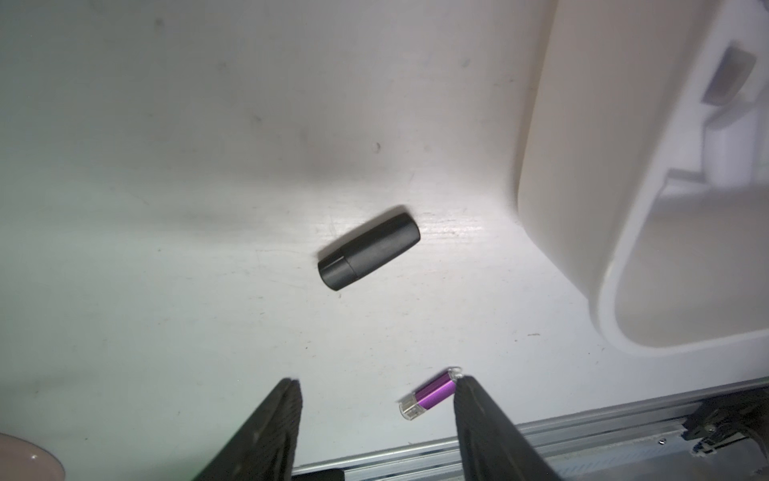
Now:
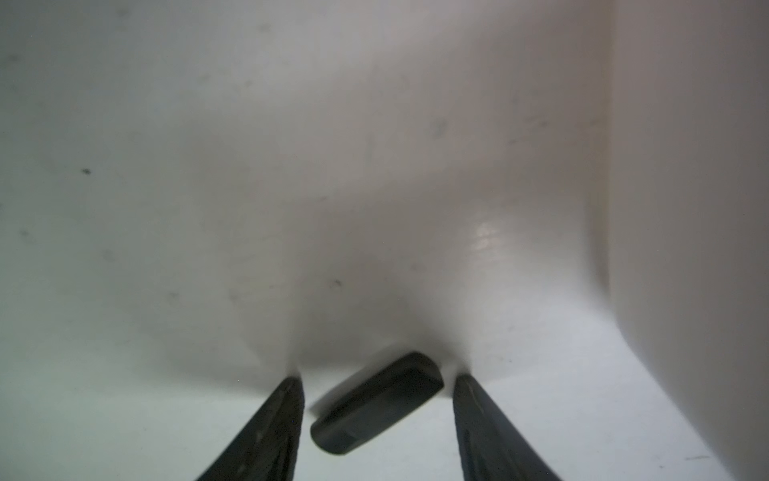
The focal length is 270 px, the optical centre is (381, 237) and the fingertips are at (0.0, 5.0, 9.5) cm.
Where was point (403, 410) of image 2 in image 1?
[391, 253]
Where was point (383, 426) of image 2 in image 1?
[376, 265]
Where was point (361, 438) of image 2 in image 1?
[356, 274]
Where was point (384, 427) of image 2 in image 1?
[377, 266]
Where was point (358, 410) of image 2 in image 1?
[362, 247]
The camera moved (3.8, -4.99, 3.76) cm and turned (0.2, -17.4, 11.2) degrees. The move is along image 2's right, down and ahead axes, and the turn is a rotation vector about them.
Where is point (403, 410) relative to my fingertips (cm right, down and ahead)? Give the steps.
In image 1: (391, 253)
Lens distortion: small
Without the rotation = (391, 253) rotated by (-0.2, 17.4, -11.2) degrees = (479, 244)
Parallax in y = 244 - 410 = -166 px
Pixels from centre = 244 - 237 = 7 px
Depth = (focal length · move down - pixels from centre · move ahead) / parallax = (270 · (-4.99) - 7 · 3.76) / (-166) = (-1347.3 - 26.32) / (-166) = -1373.62 / (-166) = 8.3 cm
Right of the camera ≈ 0.7 cm
Down from the camera ≈ 5.0 cm
Offset = (right, down, depth) - fingertips = (0.7, 5.0, 8.3) - (0.0, 5.0, 9.5) = (0.7, 0.0, -1.2) cm
Is that point where the fingertips would close? yes
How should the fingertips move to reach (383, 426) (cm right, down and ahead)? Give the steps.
In image 1: (376, 265)
Lens distortion: small
Without the rotation = (376, 265) rotated by (-0.2, 17.4, -11.2) degrees = (466, 259)
Parallax in y = 259 - 426 = -167 px
Pixels from centre = 259 - 237 = 22 px
Depth = (focal length · move down - pixels from centre · move ahead) / parallax = (270 · (-4.99) - 22 · 3.76) / (-167) = (-1347.3 - 82.72) / (-167) = -1430.02 / (-167) = 8.6 cm
Right of the camera ≈ 0.1 cm
Down from the camera ≈ 5.6 cm
Offset = (right, down, depth) - fingertips = (0.1, 5.6, 8.6) - (0.0, 5.0, 9.5) = (0.1, 0.6, -0.9) cm
Is that point where the fingertips would close? yes
